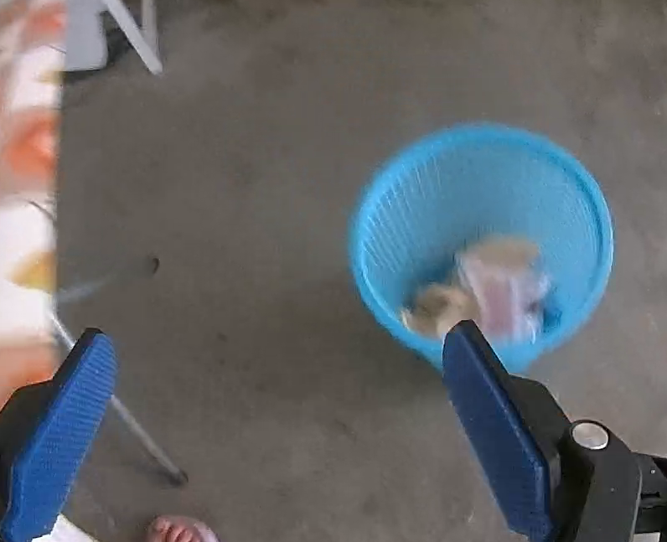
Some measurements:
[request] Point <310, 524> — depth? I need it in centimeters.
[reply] 58.7 centimeters
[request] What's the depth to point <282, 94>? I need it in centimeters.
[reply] 97.4 centimeters
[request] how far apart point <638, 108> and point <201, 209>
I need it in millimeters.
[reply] 783 millimeters
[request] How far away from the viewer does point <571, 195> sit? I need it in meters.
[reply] 0.485 meters
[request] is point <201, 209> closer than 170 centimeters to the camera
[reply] yes
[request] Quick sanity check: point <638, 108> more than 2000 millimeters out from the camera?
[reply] no
